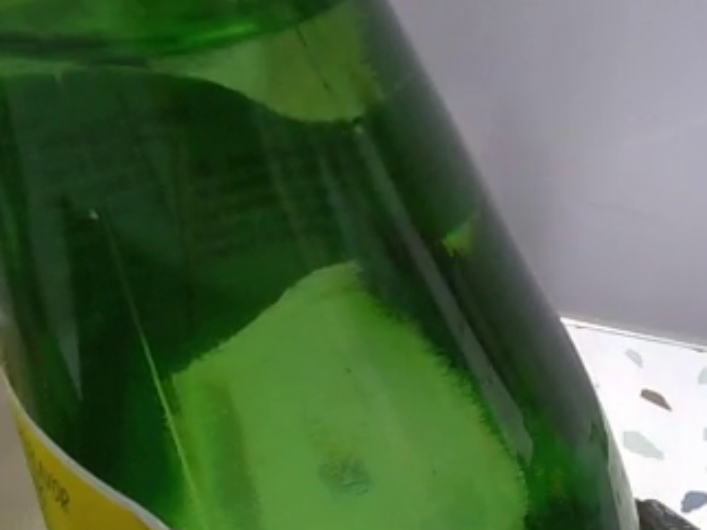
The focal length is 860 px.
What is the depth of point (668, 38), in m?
0.411
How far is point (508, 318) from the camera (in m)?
0.085
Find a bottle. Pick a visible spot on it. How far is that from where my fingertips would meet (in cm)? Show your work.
Where the fingertips would meet: at (413, 518), depth ≈ 14.8 cm
Bottle: at (342, 513), depth ≈ 7.6 cm
Forward = object depth − fingertip depth = 7.6 − 14.8 = -7.2 cm
Right of the fingertips ≈ -0.2 cm
Down from the fingertips ≈ -1.2 cm
Total distance = √(forward² + right² + down²) = √((-7.2)² + (-0.2)² + (-1.2)²) = 7.3 cm
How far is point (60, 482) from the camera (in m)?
0.078
